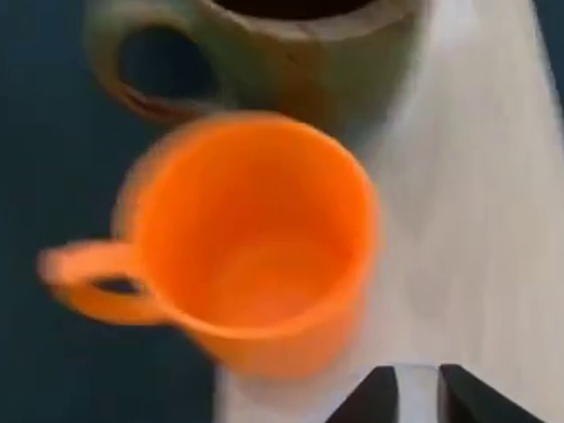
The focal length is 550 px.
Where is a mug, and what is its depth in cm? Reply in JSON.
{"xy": [304, 48], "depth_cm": 19.3}
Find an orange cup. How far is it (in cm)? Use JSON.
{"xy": [242, 248], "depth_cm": 27.5}
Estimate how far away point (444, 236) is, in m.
0.297
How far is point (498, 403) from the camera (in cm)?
8.7
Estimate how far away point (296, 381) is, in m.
0.266
